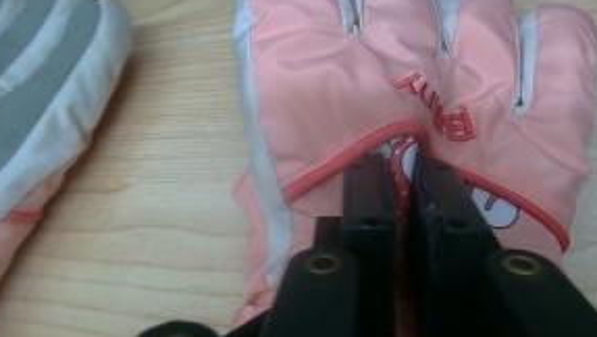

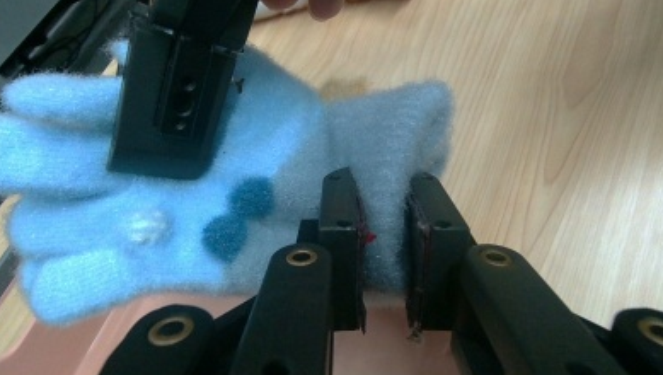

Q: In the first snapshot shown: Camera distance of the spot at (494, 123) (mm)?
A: 111 mm
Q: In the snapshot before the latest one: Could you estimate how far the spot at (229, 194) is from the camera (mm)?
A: 159 mm
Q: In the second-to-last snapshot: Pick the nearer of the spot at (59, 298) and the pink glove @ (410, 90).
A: The pink glove @ (410, 90)
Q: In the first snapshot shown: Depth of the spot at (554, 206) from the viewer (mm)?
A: 99 mm
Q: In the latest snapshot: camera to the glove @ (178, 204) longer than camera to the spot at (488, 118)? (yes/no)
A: No
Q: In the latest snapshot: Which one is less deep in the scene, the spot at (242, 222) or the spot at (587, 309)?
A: The spot at (242, 222)
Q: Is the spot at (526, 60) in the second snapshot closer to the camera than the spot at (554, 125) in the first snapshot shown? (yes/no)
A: No
